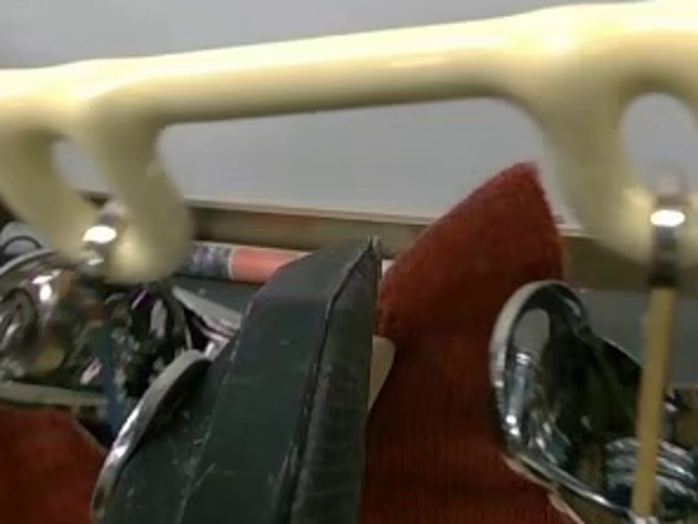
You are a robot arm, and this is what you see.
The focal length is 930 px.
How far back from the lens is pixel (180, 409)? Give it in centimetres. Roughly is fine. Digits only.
7
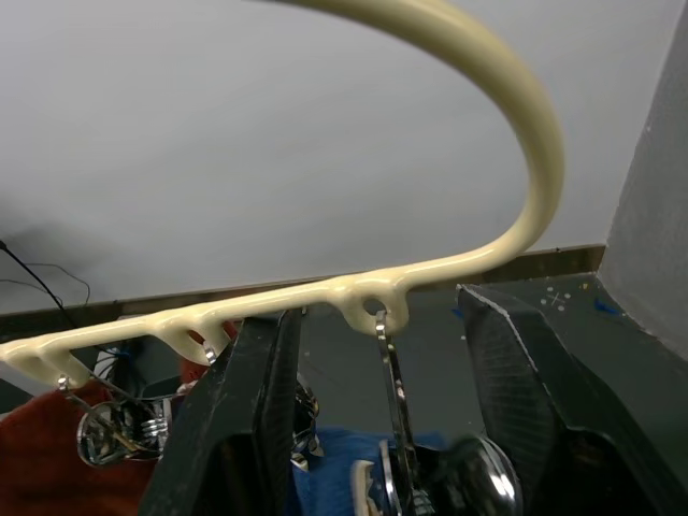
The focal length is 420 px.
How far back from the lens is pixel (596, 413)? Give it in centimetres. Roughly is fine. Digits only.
6
